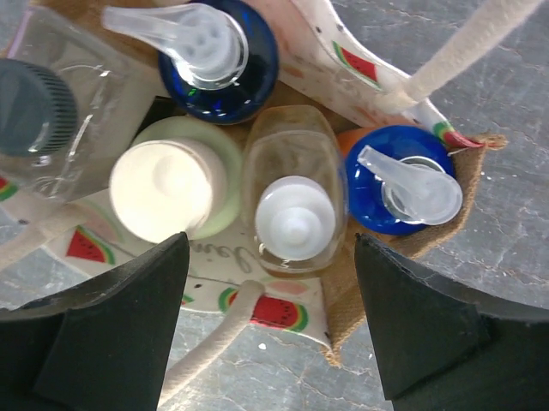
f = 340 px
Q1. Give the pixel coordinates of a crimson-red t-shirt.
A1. Not in view

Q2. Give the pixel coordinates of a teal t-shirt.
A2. No teal t-shirt in view

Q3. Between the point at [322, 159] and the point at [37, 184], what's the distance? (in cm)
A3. 12.7 centimetres

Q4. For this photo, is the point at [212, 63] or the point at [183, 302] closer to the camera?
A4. The point at [212, 63]

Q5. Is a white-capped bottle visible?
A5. Yes

